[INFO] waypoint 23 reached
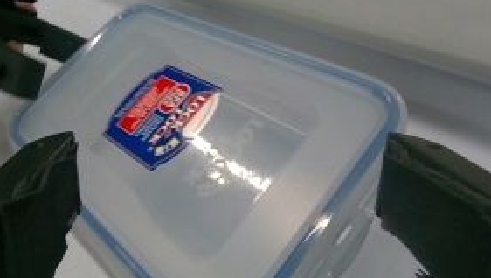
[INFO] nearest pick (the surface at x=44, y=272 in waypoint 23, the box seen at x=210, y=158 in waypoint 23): The surface at x=44, y=272 in waypoint 23.
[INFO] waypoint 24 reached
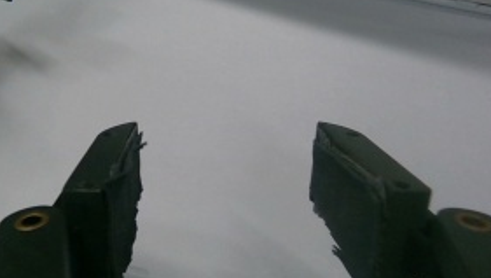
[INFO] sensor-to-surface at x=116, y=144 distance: 87 mm.
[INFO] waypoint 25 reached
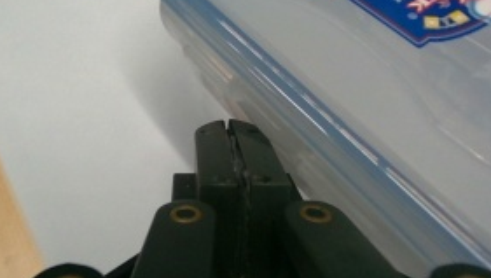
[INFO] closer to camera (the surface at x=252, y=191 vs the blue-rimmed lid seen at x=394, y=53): The surface at x=252, y=191.
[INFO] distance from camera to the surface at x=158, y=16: 169 mm.
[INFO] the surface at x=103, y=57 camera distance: 162 mm.
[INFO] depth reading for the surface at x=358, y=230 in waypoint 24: 83 mm.
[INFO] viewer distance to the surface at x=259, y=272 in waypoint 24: 172 mm.
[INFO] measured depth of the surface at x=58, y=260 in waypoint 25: 127 mm.
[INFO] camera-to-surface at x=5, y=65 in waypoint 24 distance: 338 mm.
